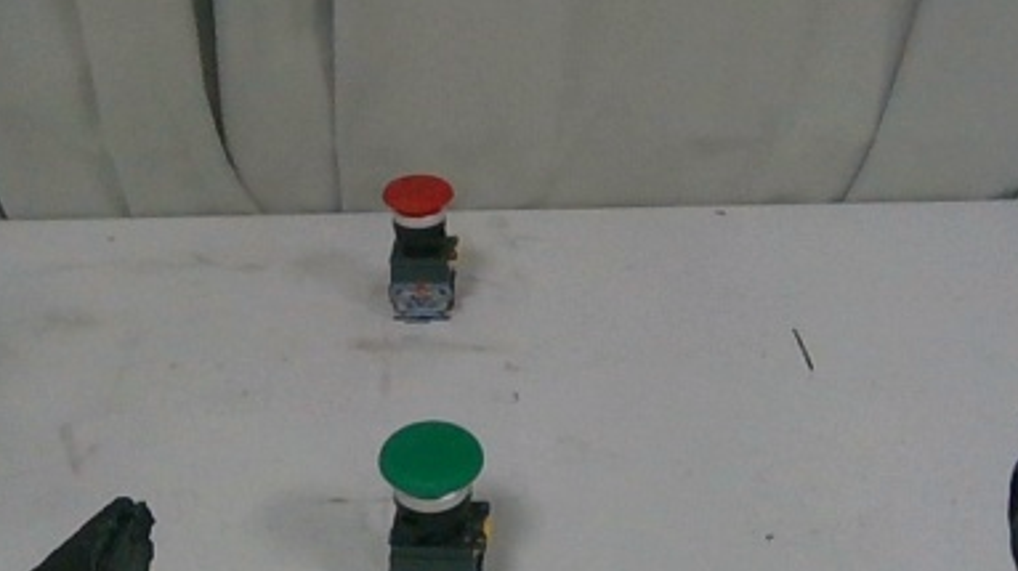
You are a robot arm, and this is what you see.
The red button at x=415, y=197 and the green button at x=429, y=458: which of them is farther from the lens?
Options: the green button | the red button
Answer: the red button
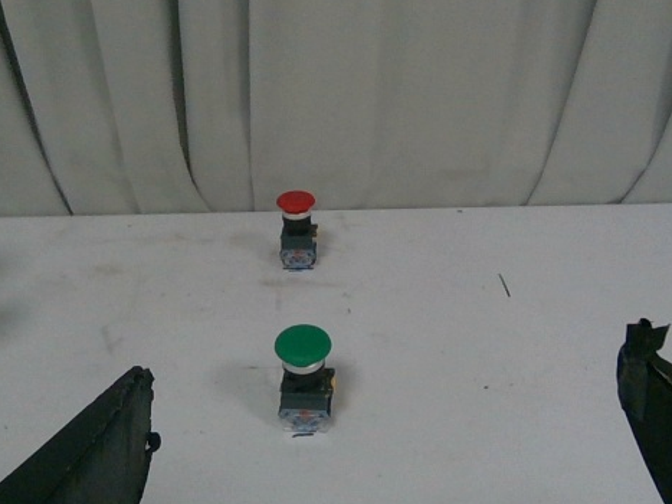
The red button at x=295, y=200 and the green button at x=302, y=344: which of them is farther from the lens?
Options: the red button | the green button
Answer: the red button
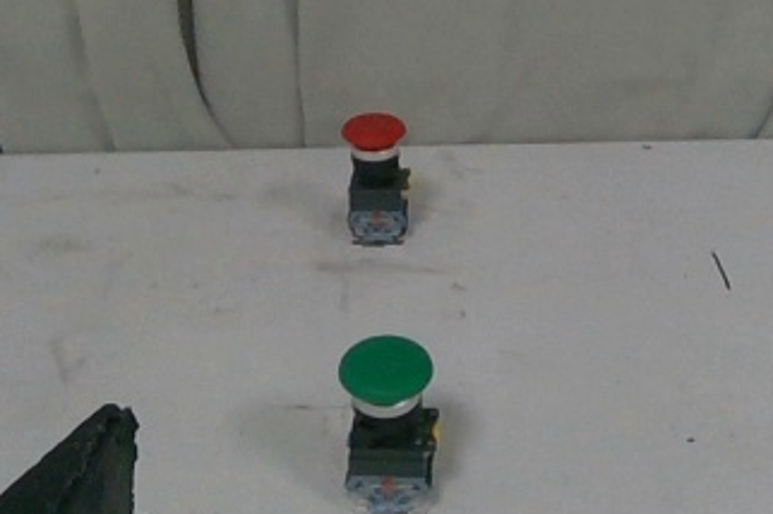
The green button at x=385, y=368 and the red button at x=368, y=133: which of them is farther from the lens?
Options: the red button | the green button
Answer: the red button
